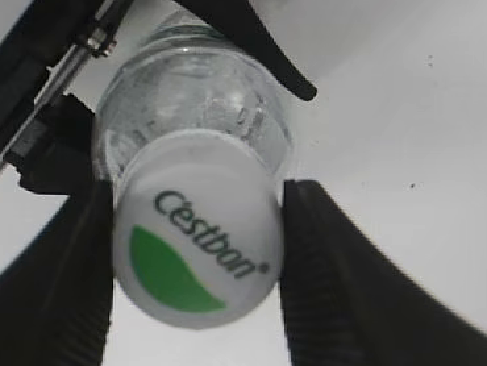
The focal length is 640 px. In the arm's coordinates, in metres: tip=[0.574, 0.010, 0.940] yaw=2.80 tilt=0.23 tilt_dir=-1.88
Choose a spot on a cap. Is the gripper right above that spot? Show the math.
Cap: at (199, 246)
Where the gripper would land: (199, 229)
Offset right in the picture: about 0.000 m
Offset up in the picture: about 0.000 m
Picture right, in the arm's axes = (cos(yaw), sin(yaw)) = (cos(2.80), sin(2.80)) = (-0.942, 0.335)
Picture up, in the arm's axes = (-sin(yaw), cos(yaw)) = (-0.335, -0.942)
Move = offset right * picture right + offset up * picture up = 0.000 * (-0.942, 0.335) + 0.000 * (-0.335, -0.942) = (0.000, 0.000) m
New position = tip + move = (0.574, 0.010) + (0.000, 0.000) = (0.574, 0.010) m
Length of the move = sqrt(0.000^2 + 0.000^2) = 0.000 m
Lined up (within 0.02 m)? 0.000 < 0.02, so yes
